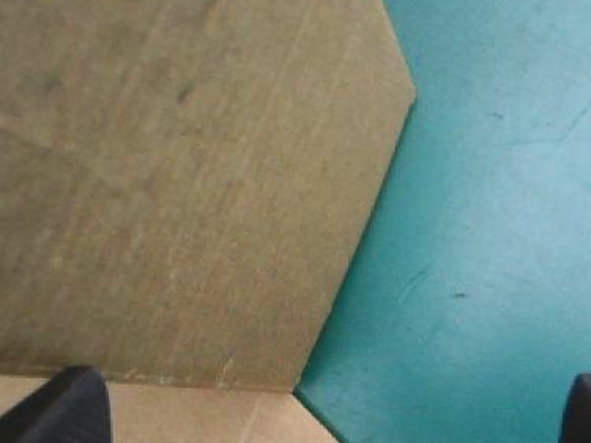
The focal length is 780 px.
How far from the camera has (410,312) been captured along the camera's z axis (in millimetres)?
234

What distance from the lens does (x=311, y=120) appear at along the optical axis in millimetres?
173

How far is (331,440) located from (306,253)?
66 millimetres

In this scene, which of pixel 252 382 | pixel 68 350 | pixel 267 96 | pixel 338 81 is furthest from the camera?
pixel 252 382

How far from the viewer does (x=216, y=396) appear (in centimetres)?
24.6

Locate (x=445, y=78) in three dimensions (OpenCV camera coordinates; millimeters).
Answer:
(47, -45, 241)

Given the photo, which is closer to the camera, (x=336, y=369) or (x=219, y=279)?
(x=219, y=279)

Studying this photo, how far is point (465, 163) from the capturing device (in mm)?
235

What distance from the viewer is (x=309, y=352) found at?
0.789 feet

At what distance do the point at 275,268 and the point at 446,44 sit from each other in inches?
3.96

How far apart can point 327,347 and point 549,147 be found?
0.296 feet

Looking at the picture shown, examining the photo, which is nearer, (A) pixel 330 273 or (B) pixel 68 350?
(B) pixel 68 350

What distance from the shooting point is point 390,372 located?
233 mm

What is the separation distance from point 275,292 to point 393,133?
6.6cm

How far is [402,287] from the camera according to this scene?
23.6 centimetres

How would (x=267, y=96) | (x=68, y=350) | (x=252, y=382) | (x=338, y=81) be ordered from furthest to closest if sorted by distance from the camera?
(x=252, y=382) → (x=338, y=81) → (x=267, y=96) → (x=68, y=350)

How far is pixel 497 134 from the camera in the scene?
0.234 metres

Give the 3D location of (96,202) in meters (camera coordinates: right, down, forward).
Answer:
(-0.029, -0.003, 0.117)

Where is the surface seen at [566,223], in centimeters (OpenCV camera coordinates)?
(7.9, 0.0, 22.4)

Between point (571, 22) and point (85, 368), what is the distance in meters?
0.181

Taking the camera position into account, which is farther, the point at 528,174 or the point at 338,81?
the point at 528,174

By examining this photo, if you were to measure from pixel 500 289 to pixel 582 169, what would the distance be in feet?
0.139

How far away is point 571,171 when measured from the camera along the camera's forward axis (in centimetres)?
22.6
